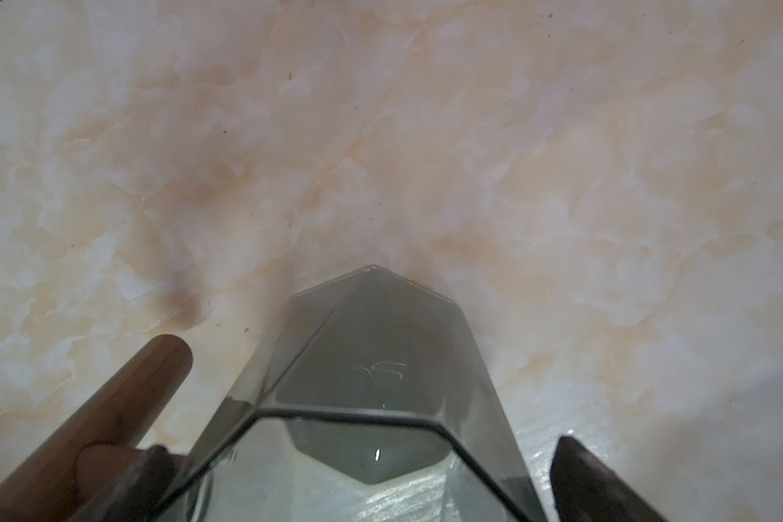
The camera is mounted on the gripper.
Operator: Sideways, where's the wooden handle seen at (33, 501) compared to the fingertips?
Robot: The off-center distance of the wooden handle seen at (33, 501) from the gripper centerline is 68 millimeters left.
